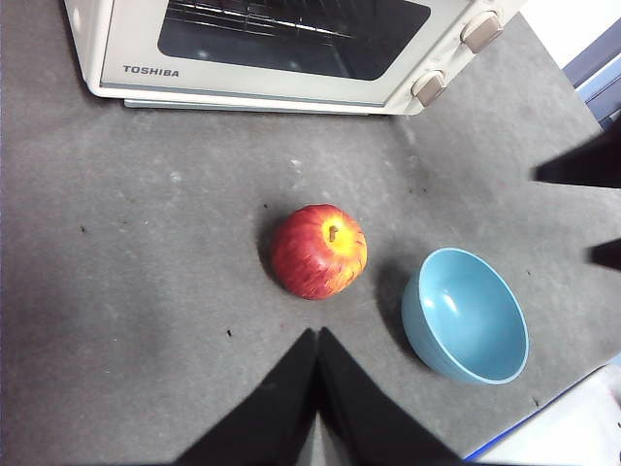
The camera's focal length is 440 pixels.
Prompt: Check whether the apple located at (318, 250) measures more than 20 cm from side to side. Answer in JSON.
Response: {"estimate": false}

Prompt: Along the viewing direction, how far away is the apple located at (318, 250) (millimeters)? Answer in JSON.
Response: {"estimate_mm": 325}

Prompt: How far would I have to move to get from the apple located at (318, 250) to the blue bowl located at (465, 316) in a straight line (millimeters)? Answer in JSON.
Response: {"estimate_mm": 191}

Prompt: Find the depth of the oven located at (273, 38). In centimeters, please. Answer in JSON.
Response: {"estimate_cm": 35.2}

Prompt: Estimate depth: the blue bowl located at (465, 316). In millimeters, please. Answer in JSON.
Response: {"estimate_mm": 431}

